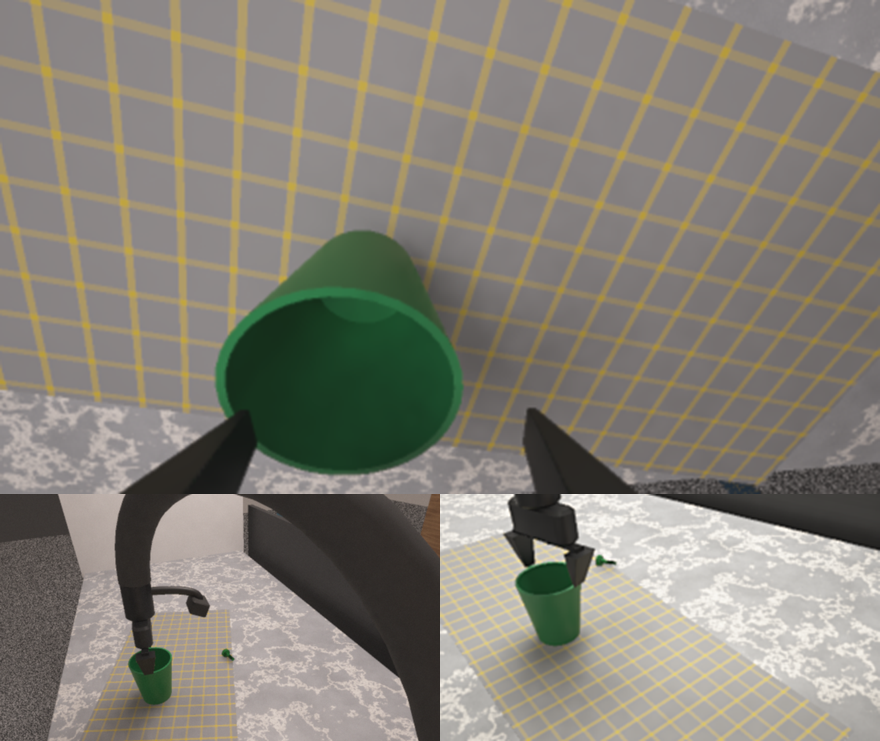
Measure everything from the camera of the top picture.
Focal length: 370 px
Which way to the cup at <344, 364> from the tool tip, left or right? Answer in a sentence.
Horizontally, the cup at <344, 364> is offset from the gripper to the left.
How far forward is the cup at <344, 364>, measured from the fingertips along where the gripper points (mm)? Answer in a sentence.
Along where the gripper points, the separation between its tips and the cup at <344, 364> is 62 mm.
